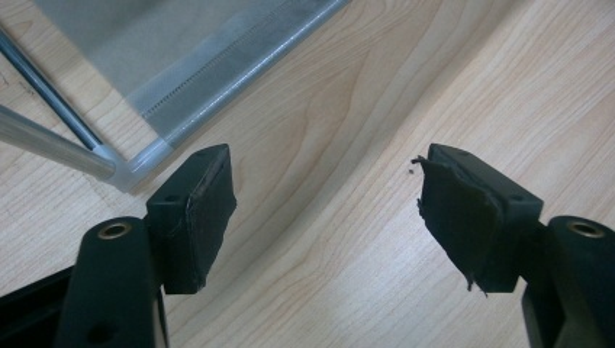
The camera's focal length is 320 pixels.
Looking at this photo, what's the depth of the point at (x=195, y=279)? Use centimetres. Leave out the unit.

7.8

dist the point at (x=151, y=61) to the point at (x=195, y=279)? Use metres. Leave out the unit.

0.162

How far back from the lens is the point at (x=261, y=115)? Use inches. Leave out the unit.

7.5

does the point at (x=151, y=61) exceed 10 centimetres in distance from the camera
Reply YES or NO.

YES

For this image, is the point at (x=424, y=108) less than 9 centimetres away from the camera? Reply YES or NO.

NO

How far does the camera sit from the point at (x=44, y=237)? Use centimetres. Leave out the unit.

16.7

